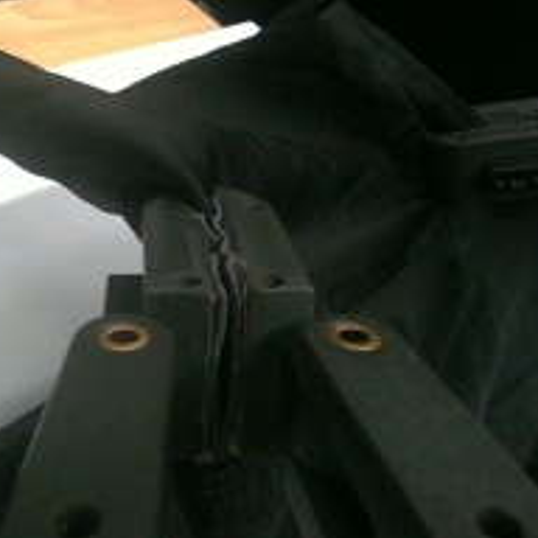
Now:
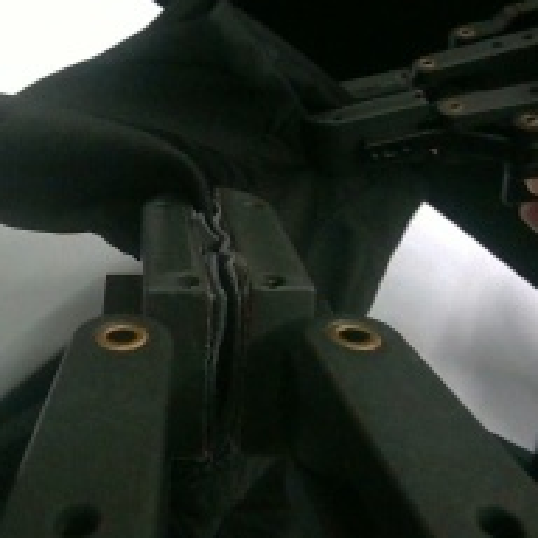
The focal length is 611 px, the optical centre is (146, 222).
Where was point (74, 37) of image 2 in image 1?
hidden
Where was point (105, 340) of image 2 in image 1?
on the gripper
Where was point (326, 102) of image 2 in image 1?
moved
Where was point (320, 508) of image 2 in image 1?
on the gripper
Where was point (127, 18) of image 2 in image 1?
hidden
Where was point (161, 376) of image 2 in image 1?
on the gripper
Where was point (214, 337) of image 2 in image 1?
on the gripper
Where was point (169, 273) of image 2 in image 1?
on the gripper
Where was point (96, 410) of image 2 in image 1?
on the gripper
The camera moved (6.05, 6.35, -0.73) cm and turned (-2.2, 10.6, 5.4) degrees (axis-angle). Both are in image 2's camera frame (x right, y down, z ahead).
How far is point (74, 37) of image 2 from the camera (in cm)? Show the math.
Match in image 1: hidden, so can't triangulate
Estimated depth: about 39.4 cm
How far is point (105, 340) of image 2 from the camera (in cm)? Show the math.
Match in image 1: it moves with the camera, so can't triangulate
Estimated depth: about 7.3 cm
